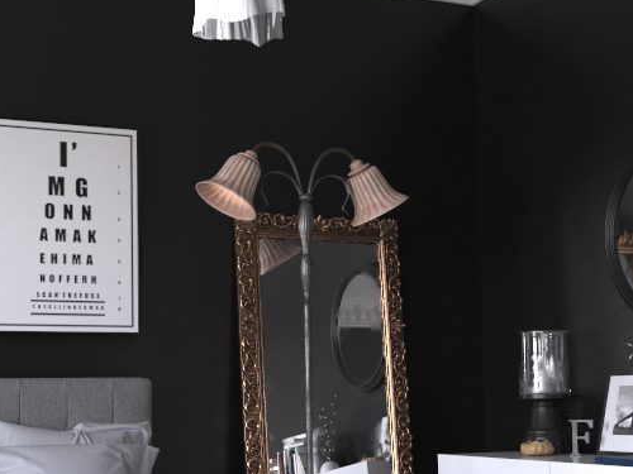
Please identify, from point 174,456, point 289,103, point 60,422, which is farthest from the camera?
point 289,103

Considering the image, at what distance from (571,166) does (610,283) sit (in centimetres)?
70

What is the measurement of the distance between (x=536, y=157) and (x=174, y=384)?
2.33 metres

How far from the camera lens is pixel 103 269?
5641 millimetres

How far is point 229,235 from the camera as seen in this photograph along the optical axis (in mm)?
6025

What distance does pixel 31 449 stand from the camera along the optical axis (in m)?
4.83

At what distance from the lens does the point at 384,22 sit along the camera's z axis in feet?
21.8

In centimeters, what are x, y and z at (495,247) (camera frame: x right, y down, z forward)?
(103, 6, 656)

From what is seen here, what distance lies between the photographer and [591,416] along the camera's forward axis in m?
5.71

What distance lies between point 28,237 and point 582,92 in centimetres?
292

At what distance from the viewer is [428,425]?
6.39 metres

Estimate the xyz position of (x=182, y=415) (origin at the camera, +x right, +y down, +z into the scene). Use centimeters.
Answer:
(-69, 93, 576)

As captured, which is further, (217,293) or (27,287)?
(217,293)

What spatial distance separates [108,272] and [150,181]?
1.81 feet

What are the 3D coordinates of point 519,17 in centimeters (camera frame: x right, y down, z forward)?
(113, -123, 649)

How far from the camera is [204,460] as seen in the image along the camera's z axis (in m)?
5.78

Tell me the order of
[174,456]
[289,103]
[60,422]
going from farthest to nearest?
1. [289,103]
2. [174,456]
3. [60,422]

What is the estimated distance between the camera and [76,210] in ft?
18.5

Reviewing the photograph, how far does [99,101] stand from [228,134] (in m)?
0.72

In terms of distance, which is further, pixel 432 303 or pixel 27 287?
pixel 432 303

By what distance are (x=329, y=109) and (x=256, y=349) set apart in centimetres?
145

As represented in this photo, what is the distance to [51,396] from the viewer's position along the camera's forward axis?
5.32 metres

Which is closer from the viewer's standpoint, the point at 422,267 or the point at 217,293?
the point at 217,293
